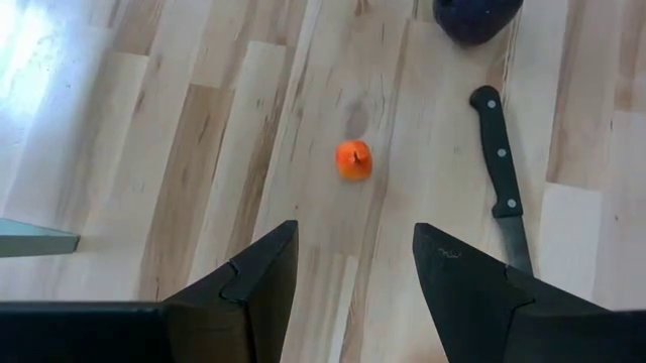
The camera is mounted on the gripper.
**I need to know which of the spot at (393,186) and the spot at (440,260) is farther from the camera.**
The spot at (393,186).

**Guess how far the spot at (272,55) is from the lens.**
288 mm.

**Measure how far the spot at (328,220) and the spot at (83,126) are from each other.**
236 mm.

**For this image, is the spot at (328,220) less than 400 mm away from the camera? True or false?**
True.

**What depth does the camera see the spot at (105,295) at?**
269 mm.

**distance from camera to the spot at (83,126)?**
290 mm.

